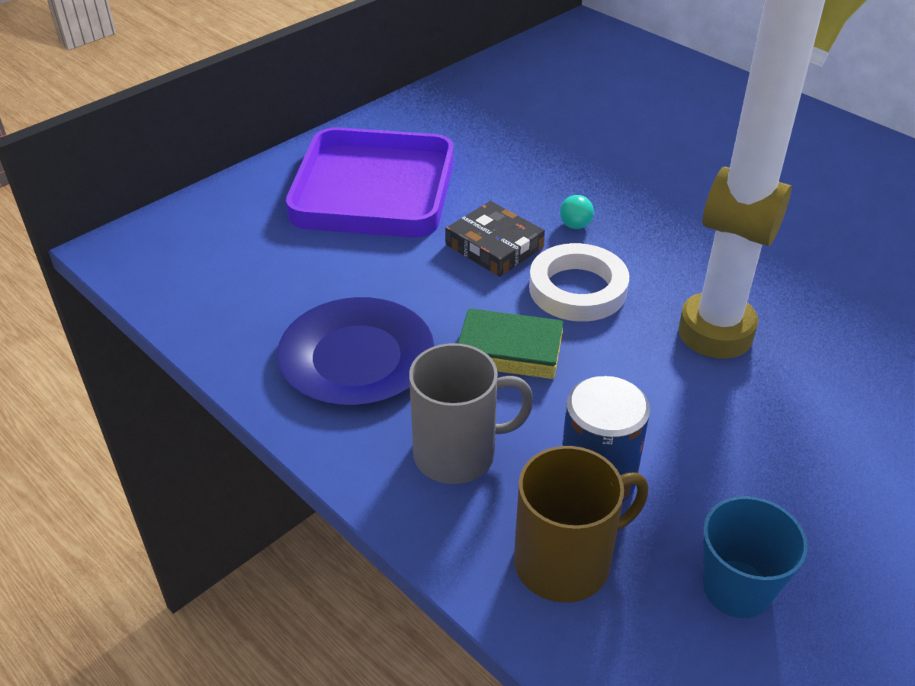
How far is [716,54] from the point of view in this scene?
5.175 feet

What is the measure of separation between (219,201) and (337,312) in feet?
0.970

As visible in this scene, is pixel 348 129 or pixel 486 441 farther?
pixel 348 129

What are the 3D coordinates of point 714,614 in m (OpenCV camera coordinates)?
(0.220, 0.234, 0.838)

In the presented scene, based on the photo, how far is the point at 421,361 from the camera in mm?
917

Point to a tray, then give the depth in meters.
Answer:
(372,182), 1.315 meters

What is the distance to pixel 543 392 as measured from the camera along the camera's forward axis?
103.1 centimetres

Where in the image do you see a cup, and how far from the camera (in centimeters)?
(750, 550), 86.1 centimeters

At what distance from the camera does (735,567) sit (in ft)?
2.847

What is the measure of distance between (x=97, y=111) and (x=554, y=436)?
669 mm

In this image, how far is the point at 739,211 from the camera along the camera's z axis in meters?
0.950

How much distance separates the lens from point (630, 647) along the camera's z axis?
0.815 meters

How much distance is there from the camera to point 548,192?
130.3 cm

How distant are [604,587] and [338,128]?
2.580 ft

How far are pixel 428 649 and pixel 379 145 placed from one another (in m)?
0.888

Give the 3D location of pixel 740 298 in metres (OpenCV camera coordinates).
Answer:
(0.298, -0.047, 1.029)

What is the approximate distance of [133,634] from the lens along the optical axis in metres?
1.737

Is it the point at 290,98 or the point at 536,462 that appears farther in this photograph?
the point at 290,98
